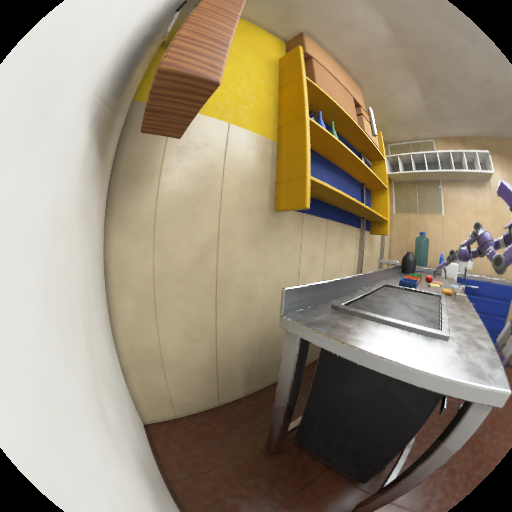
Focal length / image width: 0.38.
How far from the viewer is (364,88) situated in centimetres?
139.0

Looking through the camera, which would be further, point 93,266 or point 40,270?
point 93,266

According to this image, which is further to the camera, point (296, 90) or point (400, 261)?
point (400, 261)

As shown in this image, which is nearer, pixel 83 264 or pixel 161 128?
pixel 83 264

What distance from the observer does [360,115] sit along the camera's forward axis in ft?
4.716

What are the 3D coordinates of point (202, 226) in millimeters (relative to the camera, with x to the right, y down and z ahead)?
(-242, -134, 843)

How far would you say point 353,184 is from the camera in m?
1.656

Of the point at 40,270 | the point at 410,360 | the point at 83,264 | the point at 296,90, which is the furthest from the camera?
the point at 296,90

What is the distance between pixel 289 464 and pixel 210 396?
24.69 inches

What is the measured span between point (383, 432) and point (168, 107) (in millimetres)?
1206

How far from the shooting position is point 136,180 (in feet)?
2.097

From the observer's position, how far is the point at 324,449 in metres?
0.548

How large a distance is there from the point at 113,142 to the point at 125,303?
0.636 meters

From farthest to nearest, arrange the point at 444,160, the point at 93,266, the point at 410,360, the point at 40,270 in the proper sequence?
1. the point at 444,160
2. the point at 93,266
3. the point at 410,360
4. the point at 40,270

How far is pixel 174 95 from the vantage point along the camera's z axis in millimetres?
296

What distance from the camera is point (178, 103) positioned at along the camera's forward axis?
1.076 feet

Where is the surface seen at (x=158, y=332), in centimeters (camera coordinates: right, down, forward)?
(-44.5, 34.9, 75.5)

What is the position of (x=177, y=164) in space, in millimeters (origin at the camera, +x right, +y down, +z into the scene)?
(-345, -402, 733)

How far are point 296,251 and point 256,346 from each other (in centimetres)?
65.9

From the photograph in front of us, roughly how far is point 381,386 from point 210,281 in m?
0.838

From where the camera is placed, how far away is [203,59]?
0.242 m

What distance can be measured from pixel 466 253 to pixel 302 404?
1642 mm

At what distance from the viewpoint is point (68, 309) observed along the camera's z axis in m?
0.202
